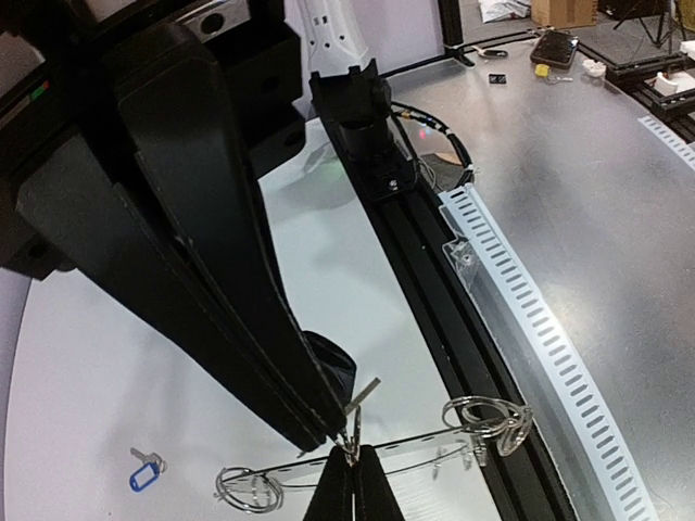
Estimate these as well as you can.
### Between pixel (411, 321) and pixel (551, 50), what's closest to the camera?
pixel (411, 321)

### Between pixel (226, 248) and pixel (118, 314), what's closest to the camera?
pixel (226, 248)

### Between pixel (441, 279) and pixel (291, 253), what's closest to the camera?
pixel (441, 279)

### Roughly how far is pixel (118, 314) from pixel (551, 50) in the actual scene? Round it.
88 cm

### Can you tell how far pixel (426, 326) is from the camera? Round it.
36 cm

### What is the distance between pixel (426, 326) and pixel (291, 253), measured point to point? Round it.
19 cm

